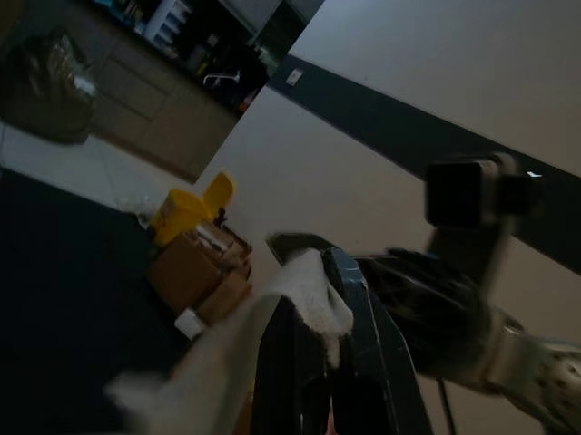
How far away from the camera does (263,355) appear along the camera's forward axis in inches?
2.80

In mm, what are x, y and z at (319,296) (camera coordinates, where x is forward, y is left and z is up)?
(77, -5, -17)

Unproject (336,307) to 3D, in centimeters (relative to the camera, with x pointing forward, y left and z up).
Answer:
(7.5, -0.8, -1.9)

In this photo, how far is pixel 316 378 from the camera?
63 millimetres

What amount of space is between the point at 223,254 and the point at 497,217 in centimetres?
104.7

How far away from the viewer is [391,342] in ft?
0.23

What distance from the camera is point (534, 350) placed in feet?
0.78

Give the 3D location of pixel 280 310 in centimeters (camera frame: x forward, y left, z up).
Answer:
(7.6, 0.3, -2.0)

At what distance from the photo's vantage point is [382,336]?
2.80 inches

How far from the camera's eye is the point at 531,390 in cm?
23.3

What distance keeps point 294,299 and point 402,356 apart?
0.02 meters

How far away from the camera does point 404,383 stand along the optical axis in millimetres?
63

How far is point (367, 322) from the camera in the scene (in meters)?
0.07

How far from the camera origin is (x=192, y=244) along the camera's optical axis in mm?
1164
